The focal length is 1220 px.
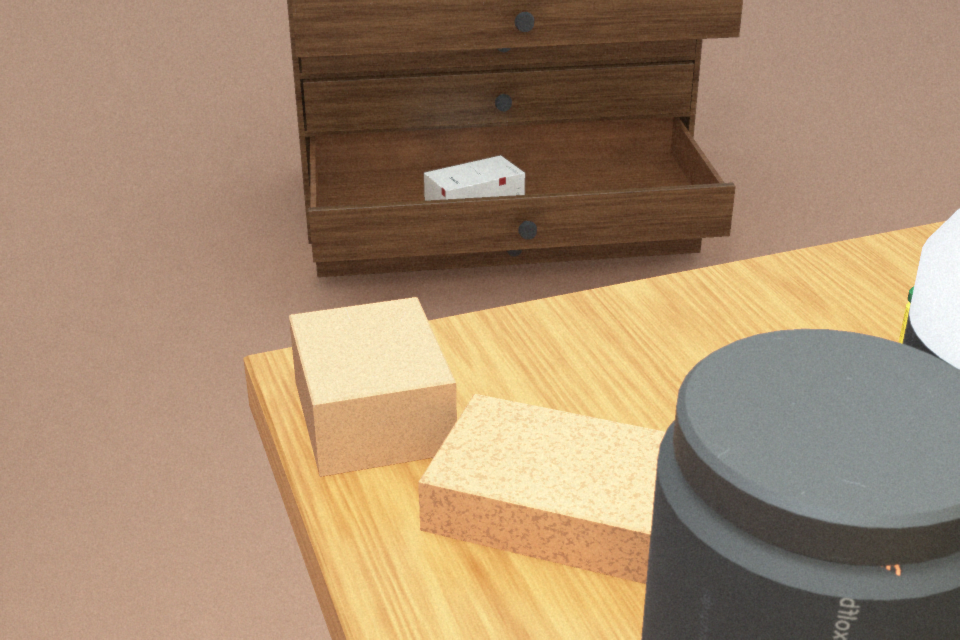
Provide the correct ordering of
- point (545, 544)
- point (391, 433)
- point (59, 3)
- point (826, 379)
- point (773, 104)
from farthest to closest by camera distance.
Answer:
1. point (59, 3)
2. point (773, 104)
3. point (391, 433)
4. point (545, 544)
5. point (826, 379)

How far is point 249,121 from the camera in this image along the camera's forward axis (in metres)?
2.540

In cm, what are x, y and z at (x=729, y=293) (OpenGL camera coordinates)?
(11.9, 1.3, -57.9)

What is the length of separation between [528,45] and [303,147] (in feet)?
1.497

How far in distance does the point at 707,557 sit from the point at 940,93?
2608 millimetres

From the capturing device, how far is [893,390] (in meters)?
0.308

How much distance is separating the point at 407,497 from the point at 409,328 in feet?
0.236

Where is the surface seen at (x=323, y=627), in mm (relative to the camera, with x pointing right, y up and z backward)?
(-169, -331, -1311)

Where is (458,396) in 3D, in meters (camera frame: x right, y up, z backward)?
(-0.009, -0.032, -0.507)

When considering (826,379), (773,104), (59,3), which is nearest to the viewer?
(826,379)

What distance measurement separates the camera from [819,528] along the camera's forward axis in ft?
0.885

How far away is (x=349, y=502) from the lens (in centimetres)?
44.9

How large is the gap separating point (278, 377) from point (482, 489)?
0.453 ft

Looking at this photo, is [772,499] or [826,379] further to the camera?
[826,379]

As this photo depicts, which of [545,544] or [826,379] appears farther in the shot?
[545,544]

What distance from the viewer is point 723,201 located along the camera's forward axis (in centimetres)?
181.8

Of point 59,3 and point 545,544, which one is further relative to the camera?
point 59,3

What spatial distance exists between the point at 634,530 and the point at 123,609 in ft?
3.490

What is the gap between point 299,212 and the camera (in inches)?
85.55

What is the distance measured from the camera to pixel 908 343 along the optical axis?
0.346 m

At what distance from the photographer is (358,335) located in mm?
483

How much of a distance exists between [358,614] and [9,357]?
1.516 metres

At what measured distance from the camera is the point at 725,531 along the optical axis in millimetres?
287
